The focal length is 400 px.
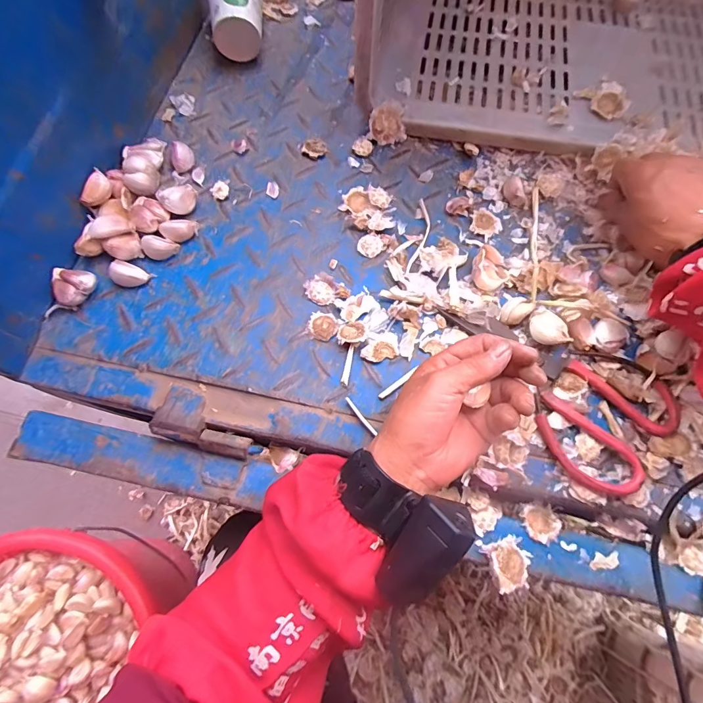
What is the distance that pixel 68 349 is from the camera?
343mm

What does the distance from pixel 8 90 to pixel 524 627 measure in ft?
2.821

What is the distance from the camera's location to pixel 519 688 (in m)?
0.578

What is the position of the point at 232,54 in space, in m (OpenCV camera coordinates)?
(-0.135, -0.337, 0.451)

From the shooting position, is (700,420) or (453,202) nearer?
(700,420)

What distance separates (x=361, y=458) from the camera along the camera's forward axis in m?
0.272

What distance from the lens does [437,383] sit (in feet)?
0.868

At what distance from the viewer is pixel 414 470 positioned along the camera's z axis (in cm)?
26.5

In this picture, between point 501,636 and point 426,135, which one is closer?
point 426,135

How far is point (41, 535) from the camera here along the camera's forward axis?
49.9 cm

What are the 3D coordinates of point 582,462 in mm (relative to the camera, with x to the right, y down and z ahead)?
(181, 87, 312)

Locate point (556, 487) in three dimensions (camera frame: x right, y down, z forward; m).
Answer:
(0.159, 0.105, 0.308)

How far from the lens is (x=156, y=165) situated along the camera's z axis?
0.402m

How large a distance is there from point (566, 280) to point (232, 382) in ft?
1.014

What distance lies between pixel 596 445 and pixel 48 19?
1.747ft

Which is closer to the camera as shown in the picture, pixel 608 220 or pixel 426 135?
pixel 608 220

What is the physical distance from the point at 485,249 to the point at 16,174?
1.240ft

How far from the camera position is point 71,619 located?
48.0cm

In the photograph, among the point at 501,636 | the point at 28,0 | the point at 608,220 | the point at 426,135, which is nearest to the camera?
the point at 28,0

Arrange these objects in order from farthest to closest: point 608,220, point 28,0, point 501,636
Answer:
1. point 501,636
2. point 608,220
3. point 28,0

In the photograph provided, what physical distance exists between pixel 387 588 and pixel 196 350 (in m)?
0.236

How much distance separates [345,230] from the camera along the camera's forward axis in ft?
1.264

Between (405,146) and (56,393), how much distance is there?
41.3cm
